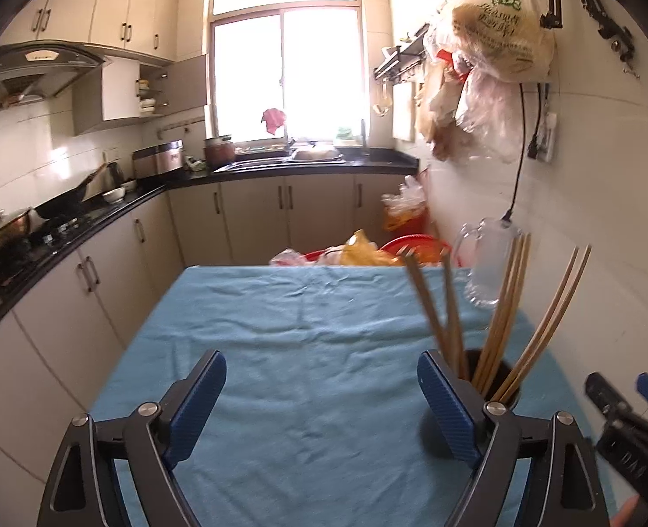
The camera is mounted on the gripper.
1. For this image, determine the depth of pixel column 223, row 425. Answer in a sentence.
Pixel column 223, row 425 sits about 25.2 centimeters away.
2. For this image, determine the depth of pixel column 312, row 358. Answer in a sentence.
Pixel column 312, row 358 sits about 35.1 centimeters away.
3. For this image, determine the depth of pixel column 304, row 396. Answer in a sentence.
Pixel column 304, row 396 sits about 29.6 centimeters away.
